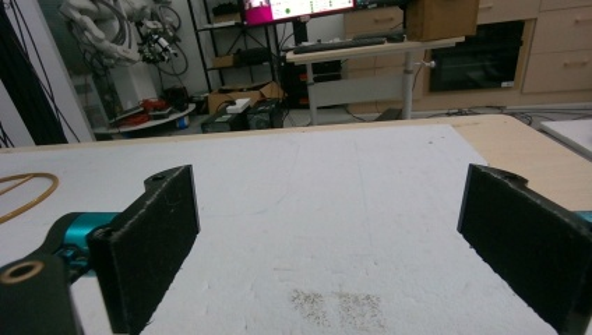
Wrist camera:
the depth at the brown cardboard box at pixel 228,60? 292.6 centimetres
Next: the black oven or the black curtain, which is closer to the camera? The black curtain
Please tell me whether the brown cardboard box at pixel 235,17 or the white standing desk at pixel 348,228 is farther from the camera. The brown cardboard box
